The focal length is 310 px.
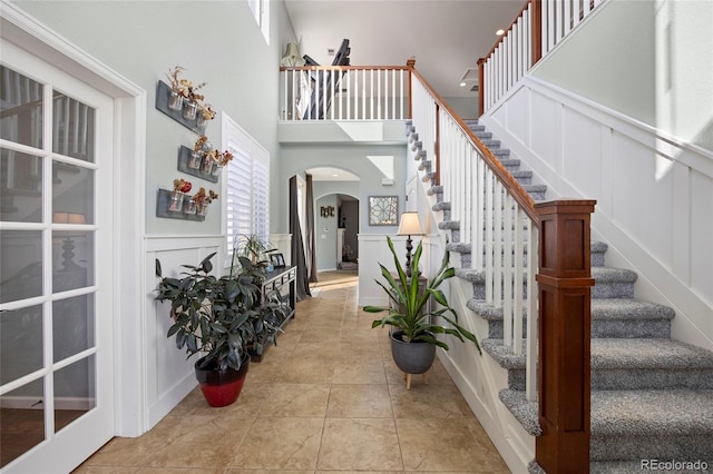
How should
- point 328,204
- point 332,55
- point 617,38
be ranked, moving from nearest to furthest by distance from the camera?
point 617,38 → point 332,55 → point 328,204

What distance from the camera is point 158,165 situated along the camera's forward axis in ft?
6.17

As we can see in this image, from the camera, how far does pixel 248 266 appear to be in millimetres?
2201

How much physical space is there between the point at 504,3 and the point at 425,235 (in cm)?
464

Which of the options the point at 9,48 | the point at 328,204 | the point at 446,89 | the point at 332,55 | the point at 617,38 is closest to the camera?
the point at 9,48

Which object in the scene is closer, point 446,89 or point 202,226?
point 202,226

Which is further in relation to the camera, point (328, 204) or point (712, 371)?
point (328, 204)

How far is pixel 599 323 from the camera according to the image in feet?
6.00

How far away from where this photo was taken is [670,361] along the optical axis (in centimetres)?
152

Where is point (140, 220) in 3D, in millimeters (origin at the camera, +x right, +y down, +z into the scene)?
(-1214, -91, 1719)

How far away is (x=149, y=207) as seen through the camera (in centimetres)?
180

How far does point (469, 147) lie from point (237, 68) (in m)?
2.44

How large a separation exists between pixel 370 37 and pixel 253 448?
22.5ft

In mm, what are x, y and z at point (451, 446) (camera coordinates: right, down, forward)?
(513, 1131, 1644)

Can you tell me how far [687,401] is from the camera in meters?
1.41

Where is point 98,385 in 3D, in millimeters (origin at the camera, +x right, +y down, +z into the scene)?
(-1382, 797, 1636)

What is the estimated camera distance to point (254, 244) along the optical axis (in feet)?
10.5

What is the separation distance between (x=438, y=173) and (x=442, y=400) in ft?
6.34

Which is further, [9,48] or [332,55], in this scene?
[332,55]

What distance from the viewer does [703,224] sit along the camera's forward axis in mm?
1645

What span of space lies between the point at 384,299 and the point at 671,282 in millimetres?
3453

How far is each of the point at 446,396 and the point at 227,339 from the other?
1530mm

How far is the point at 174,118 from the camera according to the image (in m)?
2.02
